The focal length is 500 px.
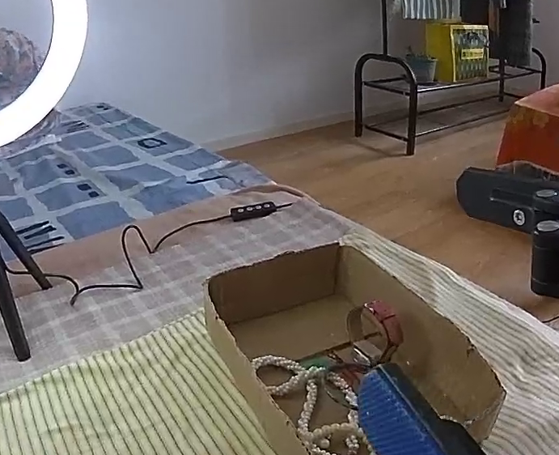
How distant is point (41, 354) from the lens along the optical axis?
457mm

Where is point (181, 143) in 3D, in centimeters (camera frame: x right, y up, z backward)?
(-23.1, 20.2, -116.9)

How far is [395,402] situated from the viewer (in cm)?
10.3

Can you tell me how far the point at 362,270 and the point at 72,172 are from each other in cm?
73.2

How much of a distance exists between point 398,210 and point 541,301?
0.567 m

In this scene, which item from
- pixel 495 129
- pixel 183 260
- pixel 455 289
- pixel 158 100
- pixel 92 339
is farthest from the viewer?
pixel 495 129

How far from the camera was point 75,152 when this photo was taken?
1.128 m

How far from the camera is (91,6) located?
1.530 metres

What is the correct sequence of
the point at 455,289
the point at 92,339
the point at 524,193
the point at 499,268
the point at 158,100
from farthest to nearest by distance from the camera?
the point at 158,100
the point at 499,268
the point at 455,289
the point at 92,339
the point at 524,193

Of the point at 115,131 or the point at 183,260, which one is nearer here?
the point at 183,260

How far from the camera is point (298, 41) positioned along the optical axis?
6.932ft

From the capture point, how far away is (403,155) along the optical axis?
199.3 cm

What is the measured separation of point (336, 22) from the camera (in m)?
2.199

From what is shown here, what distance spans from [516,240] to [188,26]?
54.25 inches

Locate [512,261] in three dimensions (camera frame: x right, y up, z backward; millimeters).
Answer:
(646, -91, -1259)

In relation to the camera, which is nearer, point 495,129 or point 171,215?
point 171,215

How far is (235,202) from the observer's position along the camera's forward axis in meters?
0.801

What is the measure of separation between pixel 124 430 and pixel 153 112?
1610 mm

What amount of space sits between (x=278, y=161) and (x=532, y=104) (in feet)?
3.332

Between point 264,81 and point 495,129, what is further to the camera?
point 495,129

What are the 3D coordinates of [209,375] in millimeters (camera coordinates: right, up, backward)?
(-60, -136, -444)

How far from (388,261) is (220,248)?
0.728ft

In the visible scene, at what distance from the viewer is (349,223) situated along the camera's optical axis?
0.730 metres
